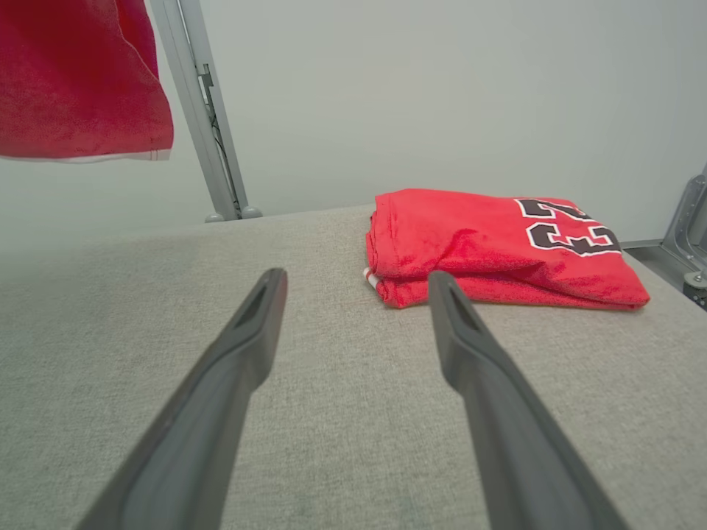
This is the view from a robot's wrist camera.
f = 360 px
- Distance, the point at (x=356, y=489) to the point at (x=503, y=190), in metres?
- 0.678 m
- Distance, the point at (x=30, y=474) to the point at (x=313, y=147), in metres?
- 0.570 m
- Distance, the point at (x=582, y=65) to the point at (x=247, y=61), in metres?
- 0.562 m
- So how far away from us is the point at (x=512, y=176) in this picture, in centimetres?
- 70.1 cm
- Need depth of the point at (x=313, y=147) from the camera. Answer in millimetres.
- 641 mm
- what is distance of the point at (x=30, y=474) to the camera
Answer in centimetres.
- 17.6 cm
